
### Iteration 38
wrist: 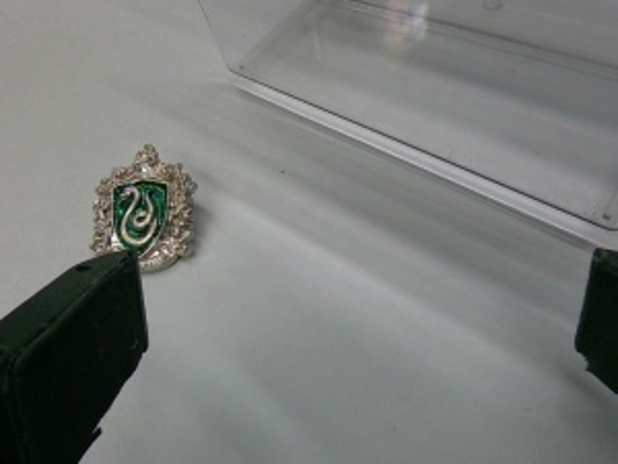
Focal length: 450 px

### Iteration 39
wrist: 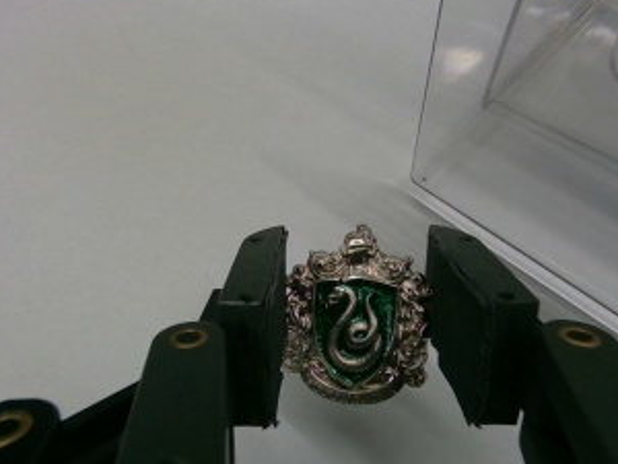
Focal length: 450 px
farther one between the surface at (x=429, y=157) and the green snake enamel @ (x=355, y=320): The surface at (x=429, y=157).
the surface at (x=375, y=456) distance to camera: 0.119 m.
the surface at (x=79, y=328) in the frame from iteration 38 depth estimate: 0.066 m.
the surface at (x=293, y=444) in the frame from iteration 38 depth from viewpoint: 0.105 m.
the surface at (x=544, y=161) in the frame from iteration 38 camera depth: 0.134 m.
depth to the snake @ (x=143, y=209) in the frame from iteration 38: 0.137 m.
